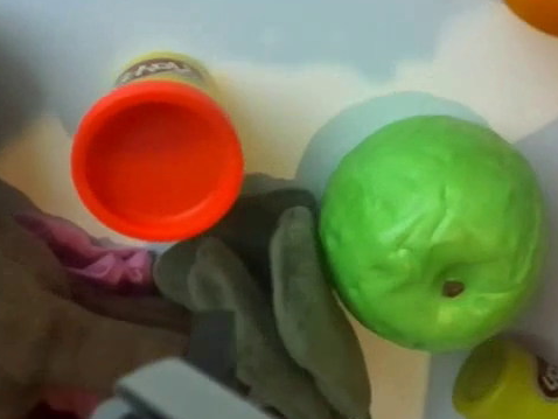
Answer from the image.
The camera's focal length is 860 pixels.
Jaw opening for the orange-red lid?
55 millimetres
